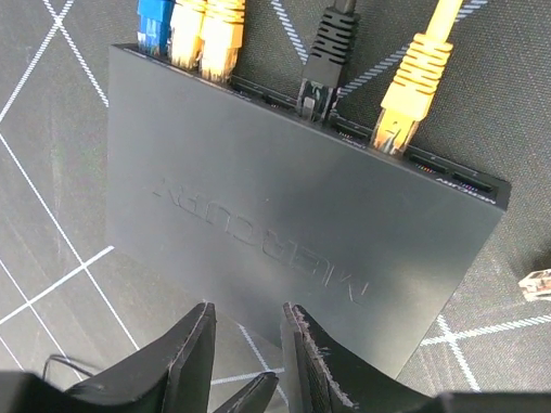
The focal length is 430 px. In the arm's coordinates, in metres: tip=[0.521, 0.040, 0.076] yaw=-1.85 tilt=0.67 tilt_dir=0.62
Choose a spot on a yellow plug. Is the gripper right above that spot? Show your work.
Yellow plug: at (407, 102)
Spot straight below the gripper: (288, 274)
Offset right in the image ~ 0.035 m
Offset up in the image ~ 0.069 m
Image right, in the arm's axes = (cos(yaw), sin(yaw)) = (cos(-1.85), sin(-1.85)) = (-0.276, -0.961)
Image up, in the arm's axes = (-sin(yaw), cos(yaw)) = (0.961, -0.276)
Move = offset right * image right + offset up * image up = 0.035 * (-0.276, -0.961) + 0.069 * (0.961, -0.276) = (0.057, -0.053) m
Target = tip + move = (0.521, 0.040) + (0.057, -0.053) = (0.578, -0.013) m
Distance to move = sqrt(0.057**2 + (-0.053)**2) = 0.078 m
Lined up (within 0.02 m)? 0.078 >= 0.02, so no
